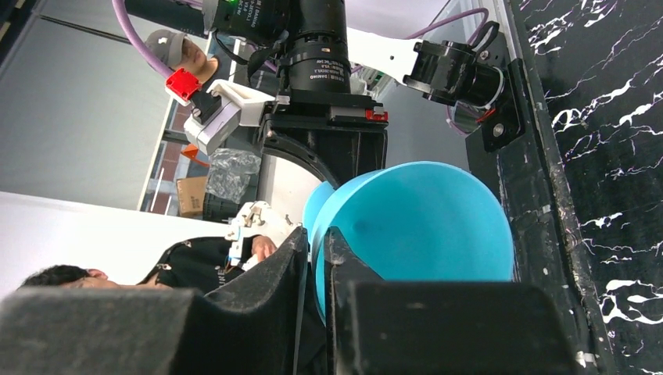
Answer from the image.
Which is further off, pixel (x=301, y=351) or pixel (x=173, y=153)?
pixel (x=173, y=153)
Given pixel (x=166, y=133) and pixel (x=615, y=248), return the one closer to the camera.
pixel (x=615, y=248)
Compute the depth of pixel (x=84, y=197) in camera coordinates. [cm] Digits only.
227
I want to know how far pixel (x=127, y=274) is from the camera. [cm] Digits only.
201
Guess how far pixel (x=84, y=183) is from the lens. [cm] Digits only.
230
